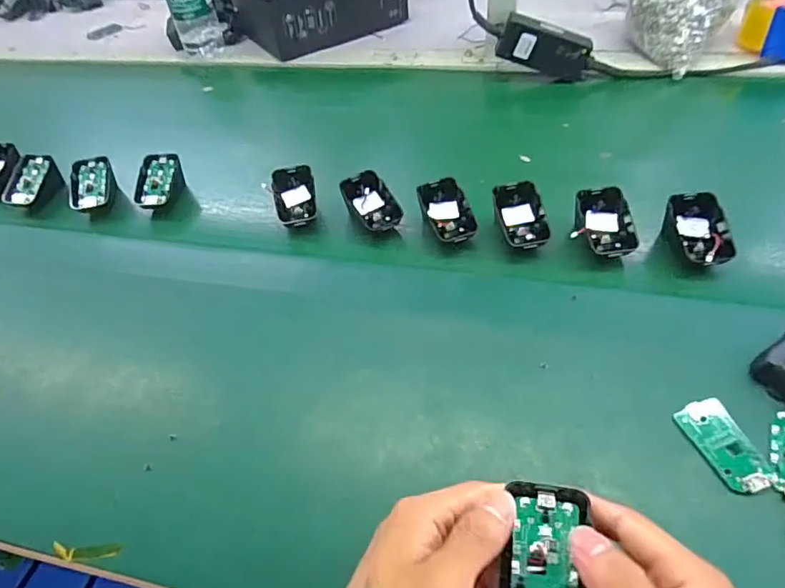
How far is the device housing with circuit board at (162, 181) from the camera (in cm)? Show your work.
Edges: (158, 153), (158, 209)
Real size ≈ 6.4 cm
Size in pixels = 209 - 153 = 56 px
Focal length ≈ 520 px
Distance from the camera = focal length × real size / size in pixels = 520 × 6.4 / 56 = 59.4 cm
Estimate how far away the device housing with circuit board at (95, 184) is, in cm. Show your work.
Edges: (92, 157), (92, 212)
Real size ≈ 6.4 cm
Size in pixels = 212 - 157 = 55 px
Distance from the camera = focal length × real size / size in pixels = 520 × 6.4 / 55 = 60.5 cm
